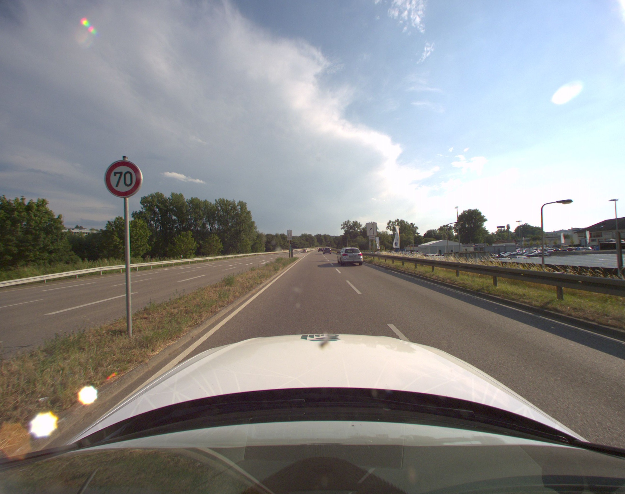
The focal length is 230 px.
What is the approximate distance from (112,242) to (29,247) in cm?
1208

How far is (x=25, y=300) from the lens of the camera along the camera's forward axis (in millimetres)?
9435

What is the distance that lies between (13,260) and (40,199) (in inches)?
289

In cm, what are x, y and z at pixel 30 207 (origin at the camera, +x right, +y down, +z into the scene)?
(-3278, -428, 2671)

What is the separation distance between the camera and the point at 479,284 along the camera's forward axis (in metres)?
7.68

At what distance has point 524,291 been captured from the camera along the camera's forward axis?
6258 mm

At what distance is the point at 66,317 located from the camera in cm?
584

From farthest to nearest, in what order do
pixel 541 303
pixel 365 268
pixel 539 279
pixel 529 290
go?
pixel 365 268 > pixel 529 290 > pixel 539 279 > pixel 541 303

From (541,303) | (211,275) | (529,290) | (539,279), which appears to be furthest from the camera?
(211,275)

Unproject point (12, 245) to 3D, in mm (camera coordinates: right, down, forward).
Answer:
(-31149, 20, 23949)

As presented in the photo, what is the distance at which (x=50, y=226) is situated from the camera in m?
26.5

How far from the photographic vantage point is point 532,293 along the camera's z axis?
6.18 metres

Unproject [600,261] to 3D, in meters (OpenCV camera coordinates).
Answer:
(15.94, 0.86, 13.13)

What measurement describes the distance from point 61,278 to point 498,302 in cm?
2665

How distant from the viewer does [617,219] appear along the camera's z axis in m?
39.0

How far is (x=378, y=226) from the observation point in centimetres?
2856

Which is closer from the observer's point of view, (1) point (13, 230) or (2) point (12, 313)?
(2) point (12, 313)

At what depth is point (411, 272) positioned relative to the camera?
12.2 meters

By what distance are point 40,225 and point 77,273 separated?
15198 mm

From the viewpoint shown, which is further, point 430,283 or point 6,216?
point 6,216

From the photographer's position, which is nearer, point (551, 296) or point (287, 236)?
point (551, 296)

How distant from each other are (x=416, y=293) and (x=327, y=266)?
11929 mm

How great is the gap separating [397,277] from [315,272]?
16.5ft
